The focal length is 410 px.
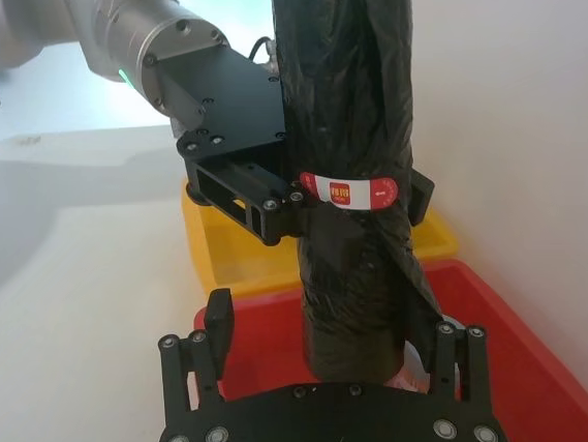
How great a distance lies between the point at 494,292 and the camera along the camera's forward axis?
1.062 ft

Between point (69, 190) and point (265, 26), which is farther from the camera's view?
point (265, 26)

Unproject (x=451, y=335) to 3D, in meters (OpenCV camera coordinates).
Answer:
(0.056, 0.041, 0.144)

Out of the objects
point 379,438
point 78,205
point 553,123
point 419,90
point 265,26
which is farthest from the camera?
point 265,26

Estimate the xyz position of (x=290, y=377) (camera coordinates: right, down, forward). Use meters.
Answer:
(-0.002, 0.126, 0.327)

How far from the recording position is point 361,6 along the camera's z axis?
0.095 metres

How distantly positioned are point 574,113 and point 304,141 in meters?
0.240

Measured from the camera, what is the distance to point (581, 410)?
0.819 ft

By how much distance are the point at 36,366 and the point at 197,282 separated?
147 millimetres

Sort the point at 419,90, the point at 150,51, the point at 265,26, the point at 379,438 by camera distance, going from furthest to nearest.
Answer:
1. the point at 265,26
2. the point at 419,90
3. the point at 150,51
4. the point at 379,438

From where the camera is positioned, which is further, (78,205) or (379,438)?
(78,205)

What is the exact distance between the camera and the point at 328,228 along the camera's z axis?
5.26 inches

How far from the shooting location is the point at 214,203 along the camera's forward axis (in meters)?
0.155

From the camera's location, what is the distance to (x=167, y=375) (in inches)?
5.36

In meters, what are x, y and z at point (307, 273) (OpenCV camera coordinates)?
(0.005, 0.019, 0.146)

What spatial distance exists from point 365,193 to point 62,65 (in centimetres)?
82.5

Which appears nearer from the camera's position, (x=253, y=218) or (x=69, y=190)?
(x=253, y=218)

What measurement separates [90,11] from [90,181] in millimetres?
324

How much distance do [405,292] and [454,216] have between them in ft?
0.894

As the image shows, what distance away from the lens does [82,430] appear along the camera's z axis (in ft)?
0.962

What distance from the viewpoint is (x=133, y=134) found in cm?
62.8

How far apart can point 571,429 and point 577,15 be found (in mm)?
267

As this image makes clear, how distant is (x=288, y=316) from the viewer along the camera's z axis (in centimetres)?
31.6
